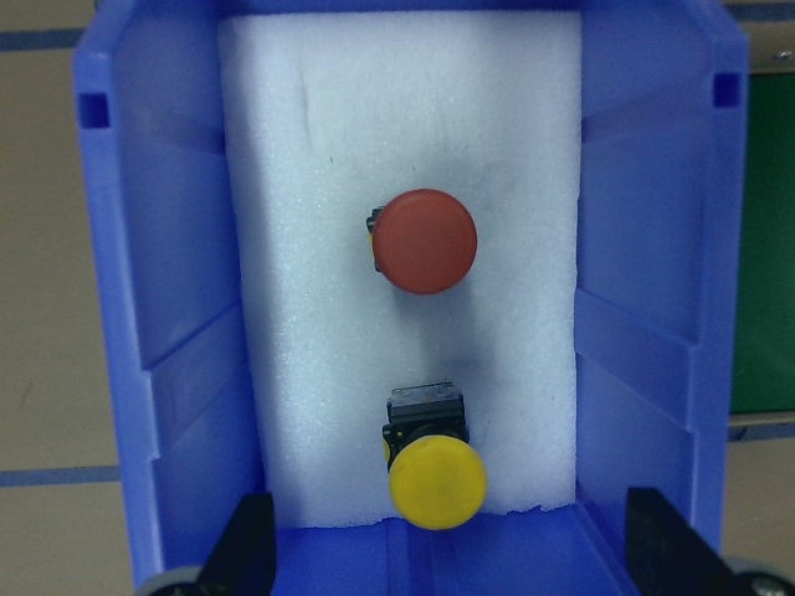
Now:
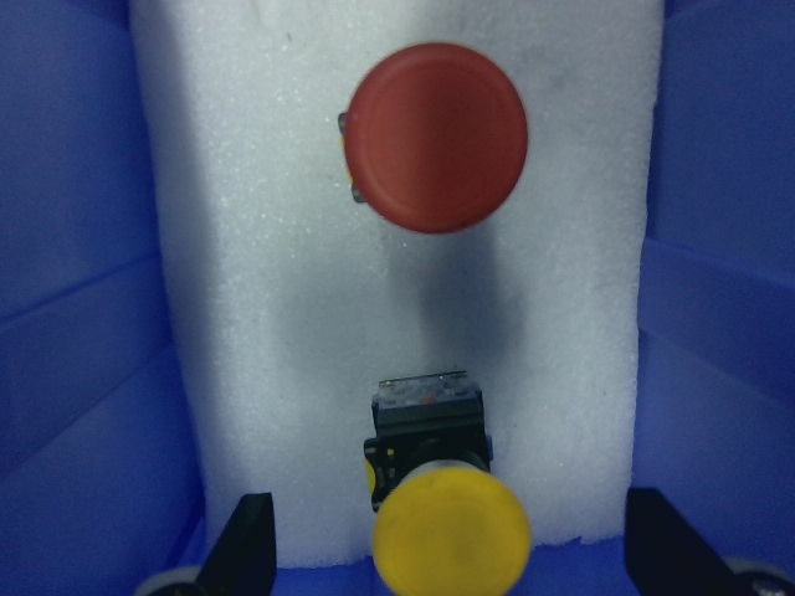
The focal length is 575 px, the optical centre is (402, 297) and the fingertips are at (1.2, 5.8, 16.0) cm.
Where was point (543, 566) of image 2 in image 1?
[512, 526]
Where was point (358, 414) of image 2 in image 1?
[377, 413]
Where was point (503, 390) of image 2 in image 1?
[480, 396]
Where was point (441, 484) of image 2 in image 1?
[431, 445]
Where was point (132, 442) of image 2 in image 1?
[225, 430]
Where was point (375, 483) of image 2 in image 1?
[390, 455]
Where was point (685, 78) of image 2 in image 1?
[595, 183]
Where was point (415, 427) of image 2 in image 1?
[416, 417]
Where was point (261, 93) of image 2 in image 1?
[312, 195]
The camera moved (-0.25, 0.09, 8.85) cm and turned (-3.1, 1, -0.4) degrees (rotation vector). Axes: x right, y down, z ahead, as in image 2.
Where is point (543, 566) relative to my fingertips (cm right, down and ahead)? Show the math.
In image 1: (512, 526)
Lens distortion: small
Corrected for the turn = (512, 526) rotated by (3.1, -1, 0.4) degrees = (498, 491)
Shift in y = 491 - 566 = -75 px
Pixels from centre = 491 - 297 = 194 px
Depth = (focal length * move down - pixels from centre * move ahead) / shift = (575 * 0.09 - 194 * 8.85) / (-75) = (51.75 - 1716.9) / (-75) = -1665.15 / (-75) = 22.2 cm
Right of the camera = (x - centre x) * depth / focal length = (543 - 402) * 22.2 / 575 = 5.4 cm
Down from the camera = (y - centre y) * depth / focal length = (566 - 297) * 22.2 / 575 = 10.4 cm
From the fingertips = (right, down, depth) - fingertips = (5.4, 10.4, 22.2) - (1.2, 5.8, 16.0) = (4.2, 4.6, 6.2) cm
Between the fingers? no
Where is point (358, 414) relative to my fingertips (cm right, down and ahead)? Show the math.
In image 1: (377, 413)
Lens distortion: small
Corrected for the turn = (377, 413) rotated by (3.1, -1, 0.4) degrees = (367, 381)
Shift in y = 381 - 414 = -33 px
Pixels from centre = 381 - 297 = 84 px
Depth = (focal length * move down - pixels from centre * move ahead) / shift = (575 * 0.09 - 84 * 8.85) / (-33) = (51.75 - 743.4) / (-33) = -691.65 / (-33) = 21.0 cm
Right of the camera = (x - centre x) * depth / focal length = (358 - 402) * 21.0 / 575 = -1.6 cm
Down from the camera = (y - centre y) * depth / focal length = (414 - 297) * 21.0 / 575 = 4.3 cm
From the fingertips = (right, down, depth) - fingertips = (-1.6, 4.3, 21.0) - (1.2, 5.8, 16.0) = (-2.8, -1.5, 5.0) cm
Between the fingers? no
